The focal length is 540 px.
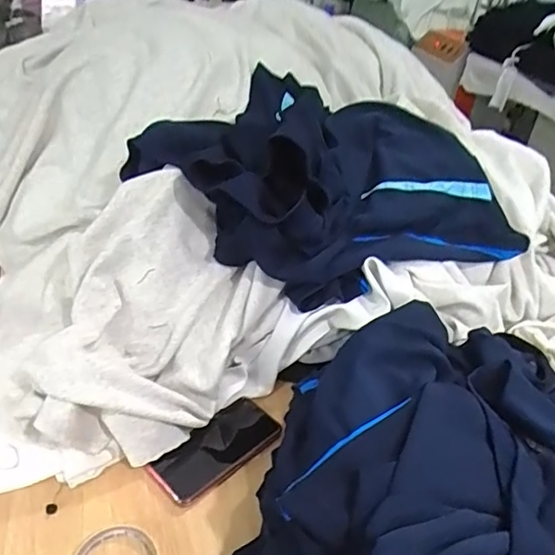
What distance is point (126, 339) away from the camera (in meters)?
0.676

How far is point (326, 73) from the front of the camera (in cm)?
121.9

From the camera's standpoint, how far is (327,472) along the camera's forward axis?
1.566ft

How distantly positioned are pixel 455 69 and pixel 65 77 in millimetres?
1964

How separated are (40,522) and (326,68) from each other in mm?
1053

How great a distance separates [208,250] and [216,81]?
0.355 meters

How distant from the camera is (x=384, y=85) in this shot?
1303 mm

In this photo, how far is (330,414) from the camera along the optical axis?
54.2 cm

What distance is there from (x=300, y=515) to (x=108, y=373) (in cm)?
26.2

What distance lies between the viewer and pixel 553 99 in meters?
1.951

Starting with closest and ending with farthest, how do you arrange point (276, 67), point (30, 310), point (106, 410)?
point (106, 410) < point (30, 310) < point (276, 67)

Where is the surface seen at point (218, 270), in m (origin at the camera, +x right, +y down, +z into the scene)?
(-0.078, -0.009, 0.718)

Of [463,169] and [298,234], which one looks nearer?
[298,234]

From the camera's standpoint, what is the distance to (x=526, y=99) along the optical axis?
2075 millimetres

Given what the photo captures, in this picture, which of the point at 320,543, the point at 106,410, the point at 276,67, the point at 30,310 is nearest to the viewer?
the point at 320,543

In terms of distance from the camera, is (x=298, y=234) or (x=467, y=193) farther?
(x=467, y=193)

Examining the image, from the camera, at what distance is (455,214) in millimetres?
801

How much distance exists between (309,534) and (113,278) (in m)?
0.403

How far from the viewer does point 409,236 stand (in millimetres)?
785

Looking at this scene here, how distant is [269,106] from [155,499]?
0.647 m

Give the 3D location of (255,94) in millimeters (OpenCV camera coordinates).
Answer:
(-39, -319, 943)

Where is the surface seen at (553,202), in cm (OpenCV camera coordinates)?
(51.7, -14.1, 101.1)

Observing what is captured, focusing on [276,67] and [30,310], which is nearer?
[30,310]
